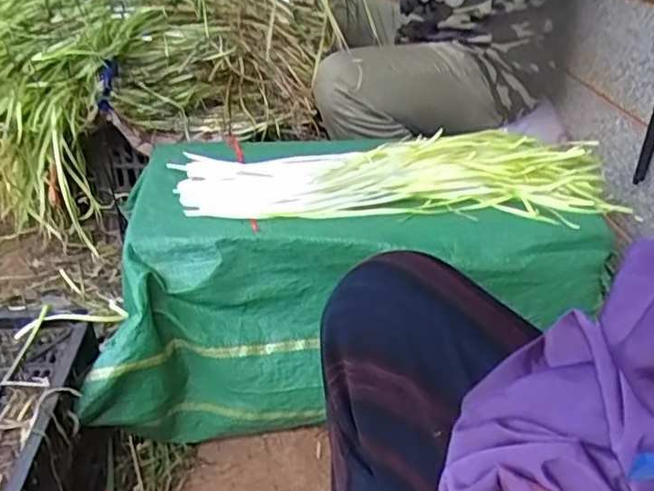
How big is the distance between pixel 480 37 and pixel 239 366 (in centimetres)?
75.6

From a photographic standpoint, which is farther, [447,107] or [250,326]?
[447,107]

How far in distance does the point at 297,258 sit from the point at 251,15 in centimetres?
54.1

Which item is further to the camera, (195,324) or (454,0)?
(454,0)

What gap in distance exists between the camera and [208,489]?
85.3cm

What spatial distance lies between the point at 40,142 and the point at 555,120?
3.281ft

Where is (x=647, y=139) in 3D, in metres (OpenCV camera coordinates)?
(0.526, -0.175, 1.062)

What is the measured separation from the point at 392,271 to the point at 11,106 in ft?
2.93

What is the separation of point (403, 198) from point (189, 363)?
1.191 ft

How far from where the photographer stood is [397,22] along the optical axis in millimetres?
1468

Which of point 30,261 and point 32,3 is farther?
point 30,261

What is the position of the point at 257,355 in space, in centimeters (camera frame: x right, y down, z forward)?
(-9.1, 14.4, 84.1)

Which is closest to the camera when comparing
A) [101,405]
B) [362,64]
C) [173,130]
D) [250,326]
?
[101,405]

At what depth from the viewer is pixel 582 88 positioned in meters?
1.26

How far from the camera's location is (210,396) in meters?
0.85

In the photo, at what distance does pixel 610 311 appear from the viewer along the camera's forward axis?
355 mm

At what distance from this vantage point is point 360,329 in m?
0.48

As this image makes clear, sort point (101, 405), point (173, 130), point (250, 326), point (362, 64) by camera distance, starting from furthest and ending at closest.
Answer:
point (173, 130), point (362, 64), point (250, 326), point (101, 405)

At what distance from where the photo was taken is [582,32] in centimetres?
125.6

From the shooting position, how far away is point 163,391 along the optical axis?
80.7 centimetres

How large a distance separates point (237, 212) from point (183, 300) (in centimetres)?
14.0

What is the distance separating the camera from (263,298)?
0.84 meters

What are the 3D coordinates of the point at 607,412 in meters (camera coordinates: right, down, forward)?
(0.152, 0.090, 0.350)
